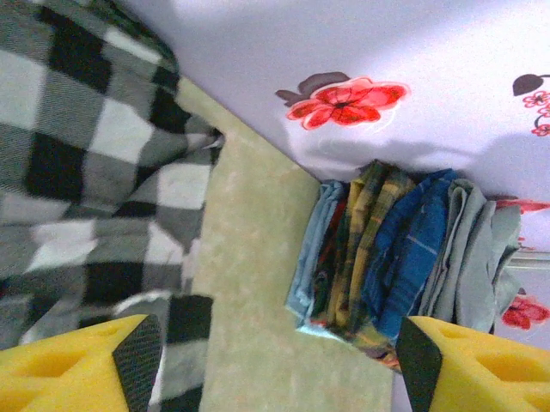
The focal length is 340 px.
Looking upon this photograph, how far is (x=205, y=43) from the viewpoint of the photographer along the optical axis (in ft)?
0.899

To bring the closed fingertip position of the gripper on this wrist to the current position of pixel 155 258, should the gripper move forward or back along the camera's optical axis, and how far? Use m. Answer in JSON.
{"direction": "forward", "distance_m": 0.140}

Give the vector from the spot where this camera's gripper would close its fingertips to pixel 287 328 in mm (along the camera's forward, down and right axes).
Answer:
(330, 125, 15)

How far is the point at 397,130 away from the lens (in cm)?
35.1

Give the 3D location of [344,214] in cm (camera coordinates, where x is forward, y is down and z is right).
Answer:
(44.3, 1.1, 9.1)

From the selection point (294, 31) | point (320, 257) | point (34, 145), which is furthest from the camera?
point (320, 257)

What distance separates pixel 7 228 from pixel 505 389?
20.8 cm

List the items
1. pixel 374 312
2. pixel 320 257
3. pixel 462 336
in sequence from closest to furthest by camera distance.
pixel 462 336 < pixel 374 312 < pixel 320 257

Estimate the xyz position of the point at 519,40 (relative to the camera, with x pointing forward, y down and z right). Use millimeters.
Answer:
(228, -112, 166)

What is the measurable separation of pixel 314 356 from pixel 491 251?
27.0cm

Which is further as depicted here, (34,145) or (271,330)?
(271,330)

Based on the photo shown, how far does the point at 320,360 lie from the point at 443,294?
8.34 inches

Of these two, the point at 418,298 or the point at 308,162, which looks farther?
the point at 308,162

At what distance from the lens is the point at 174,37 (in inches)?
10.74

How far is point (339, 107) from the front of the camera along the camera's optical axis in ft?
1.082

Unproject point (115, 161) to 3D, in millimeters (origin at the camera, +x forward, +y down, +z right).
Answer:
(257, -34, -122)

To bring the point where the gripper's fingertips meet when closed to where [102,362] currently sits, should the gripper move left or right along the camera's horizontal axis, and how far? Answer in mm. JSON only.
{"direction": "left", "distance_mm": 35}

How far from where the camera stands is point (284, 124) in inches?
14.68

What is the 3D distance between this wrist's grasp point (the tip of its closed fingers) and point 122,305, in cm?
15.4

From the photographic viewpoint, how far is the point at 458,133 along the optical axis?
0.339m

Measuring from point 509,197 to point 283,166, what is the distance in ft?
1.027

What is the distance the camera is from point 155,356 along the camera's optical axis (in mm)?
91

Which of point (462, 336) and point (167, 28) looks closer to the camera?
point (462, 336)

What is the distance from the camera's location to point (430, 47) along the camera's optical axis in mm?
244

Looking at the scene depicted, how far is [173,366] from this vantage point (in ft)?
0.786

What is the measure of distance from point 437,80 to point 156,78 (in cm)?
22.8

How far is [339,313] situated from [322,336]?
0.134 meters
